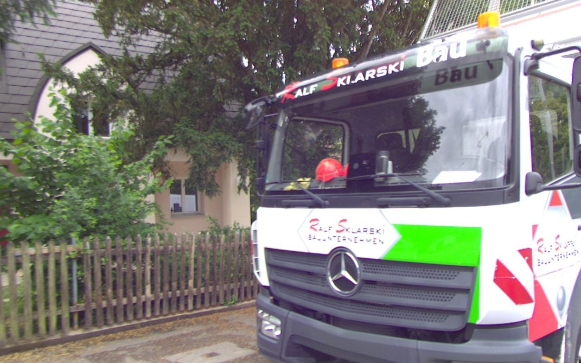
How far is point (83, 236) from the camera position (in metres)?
5.41

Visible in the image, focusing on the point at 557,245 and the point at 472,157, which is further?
the point at 557,245

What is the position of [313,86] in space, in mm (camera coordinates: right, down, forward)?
(173, -678, 3454)

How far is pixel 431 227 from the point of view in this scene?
2.61 meters

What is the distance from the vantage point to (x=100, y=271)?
4957 mm

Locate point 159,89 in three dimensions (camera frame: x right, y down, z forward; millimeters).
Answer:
(-2391, -1627, 8562)

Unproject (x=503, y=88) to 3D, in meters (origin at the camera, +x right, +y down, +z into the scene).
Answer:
(1.78, -0.74, 3.83)

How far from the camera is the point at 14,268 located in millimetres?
5411

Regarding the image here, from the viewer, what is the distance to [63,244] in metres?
5.12

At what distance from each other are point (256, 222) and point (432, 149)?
1.71 m

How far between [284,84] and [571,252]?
512 centimetres

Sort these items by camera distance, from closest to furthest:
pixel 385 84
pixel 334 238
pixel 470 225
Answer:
pixel 470 225, pixel 334 238, pixel 385 84

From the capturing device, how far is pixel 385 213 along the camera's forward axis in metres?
2.84

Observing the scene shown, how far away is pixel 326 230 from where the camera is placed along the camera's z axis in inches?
125

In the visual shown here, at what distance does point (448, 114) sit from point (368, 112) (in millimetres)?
916

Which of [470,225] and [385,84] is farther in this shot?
[385,84]

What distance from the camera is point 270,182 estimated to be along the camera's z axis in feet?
12.5

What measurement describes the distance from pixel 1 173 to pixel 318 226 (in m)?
5.02

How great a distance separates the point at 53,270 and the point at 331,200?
124 inches

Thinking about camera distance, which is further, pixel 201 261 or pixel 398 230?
pixel 201 261

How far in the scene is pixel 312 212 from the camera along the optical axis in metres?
3.29

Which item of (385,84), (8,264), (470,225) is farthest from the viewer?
(8,264)

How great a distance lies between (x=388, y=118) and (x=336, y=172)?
1.61m
